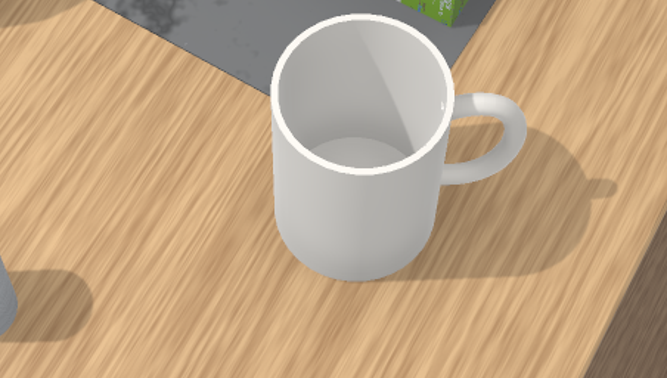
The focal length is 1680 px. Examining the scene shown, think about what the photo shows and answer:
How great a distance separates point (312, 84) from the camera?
75.2 cm

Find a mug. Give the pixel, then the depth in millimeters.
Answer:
(369,120), 795 millimeters

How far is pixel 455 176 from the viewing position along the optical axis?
77.5cm

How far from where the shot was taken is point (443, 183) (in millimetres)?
777

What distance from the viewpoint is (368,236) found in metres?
0.74

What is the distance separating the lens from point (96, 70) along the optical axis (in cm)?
83.3

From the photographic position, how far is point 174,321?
776 mm

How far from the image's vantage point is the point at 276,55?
32.92 inches
